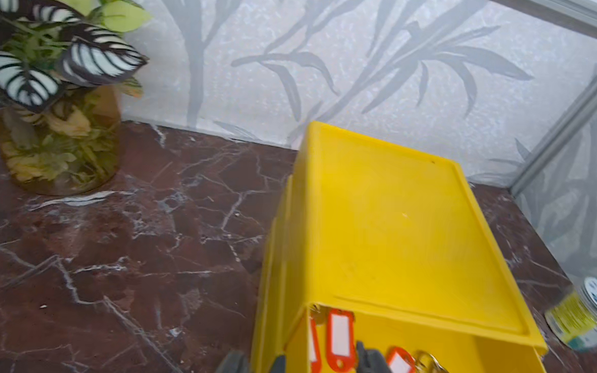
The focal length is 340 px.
Query: Calculate the distance from point (34, 167) to point (156, 174). [m]
Result: 0.155
Query: For this image, determine the depth of point (466, 220). [m]
Result: 0.334
Query: Need depth of point (156, 174) from the camera. [m]
Result: 0.554
Query: Between point (199, 158) and point (527, 83), how much farther out is the latter, in m?
Result: 0.108
